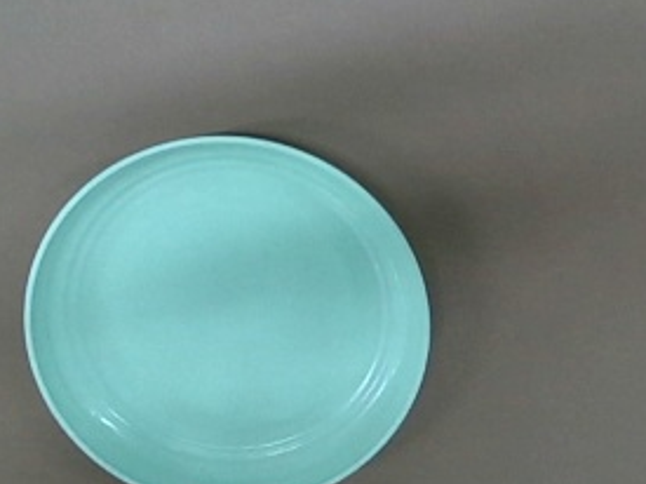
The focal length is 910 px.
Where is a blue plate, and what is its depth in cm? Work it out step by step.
Location: (226, 301)
Edge pixels: (27, 323), (428, 323)
Size in the image = 428 - 27 = 401 px
Physical size: about 19.6 cm
Depth = focal length * physical size / size in the image = 910 * 19.6 / 401 = 44.5 cm
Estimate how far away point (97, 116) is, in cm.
44.1
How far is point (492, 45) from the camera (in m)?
0.44
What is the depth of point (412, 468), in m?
0.49
